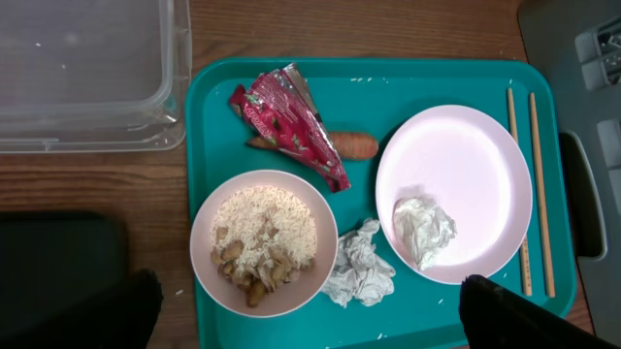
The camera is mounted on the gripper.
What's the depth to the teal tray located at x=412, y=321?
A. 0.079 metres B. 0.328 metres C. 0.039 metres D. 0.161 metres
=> B.
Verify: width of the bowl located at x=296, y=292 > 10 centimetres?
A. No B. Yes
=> B.
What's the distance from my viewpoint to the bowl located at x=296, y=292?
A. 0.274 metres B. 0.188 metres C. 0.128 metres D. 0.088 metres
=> A.
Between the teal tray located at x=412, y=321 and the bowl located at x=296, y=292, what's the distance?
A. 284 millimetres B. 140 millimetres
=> B.
